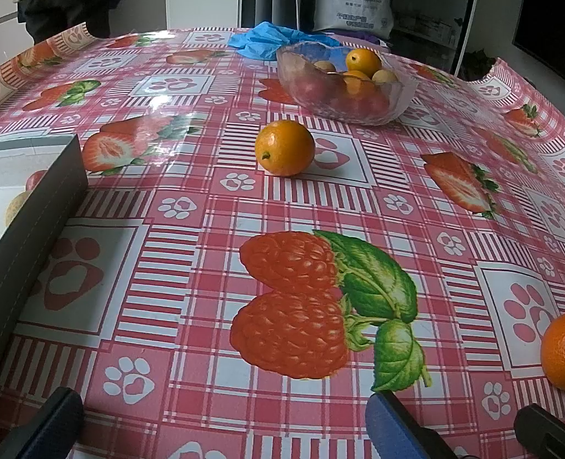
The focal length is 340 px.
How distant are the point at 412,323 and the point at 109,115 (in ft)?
0.875

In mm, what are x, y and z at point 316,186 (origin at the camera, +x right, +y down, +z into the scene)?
(20, -25, 200)

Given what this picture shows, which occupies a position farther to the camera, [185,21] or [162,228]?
[185,21]

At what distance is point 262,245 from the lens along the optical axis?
15.9cm

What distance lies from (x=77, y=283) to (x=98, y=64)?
38.7cm

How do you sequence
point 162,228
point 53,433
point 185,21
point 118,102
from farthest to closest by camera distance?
point 185,21, point 118,102, point 162,228, point 53,433

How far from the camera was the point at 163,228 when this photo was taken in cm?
15.8

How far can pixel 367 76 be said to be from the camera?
27.8 centimetres

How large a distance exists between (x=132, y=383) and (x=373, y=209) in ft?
0.505

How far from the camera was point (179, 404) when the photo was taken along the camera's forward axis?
99mm

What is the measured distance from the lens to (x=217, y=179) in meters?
0.193

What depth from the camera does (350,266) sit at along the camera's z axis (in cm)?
15.8

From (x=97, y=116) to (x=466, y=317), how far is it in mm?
297

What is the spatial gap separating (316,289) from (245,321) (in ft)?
0.116

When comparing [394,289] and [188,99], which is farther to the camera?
[188,99]

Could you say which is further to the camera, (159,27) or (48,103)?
(159,27)

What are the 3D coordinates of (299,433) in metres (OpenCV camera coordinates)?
(0.008, 0.067, 0.098)

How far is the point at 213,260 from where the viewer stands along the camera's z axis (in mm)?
148

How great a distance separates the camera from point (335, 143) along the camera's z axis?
24.5cm

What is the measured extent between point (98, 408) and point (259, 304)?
74 mm

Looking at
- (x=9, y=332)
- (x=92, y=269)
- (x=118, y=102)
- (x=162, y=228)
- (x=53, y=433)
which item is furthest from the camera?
(x=118, y=102)

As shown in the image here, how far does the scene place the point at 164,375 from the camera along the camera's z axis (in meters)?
0.106

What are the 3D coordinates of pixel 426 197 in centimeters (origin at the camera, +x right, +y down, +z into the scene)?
(9.7, -2.5, 21.5)
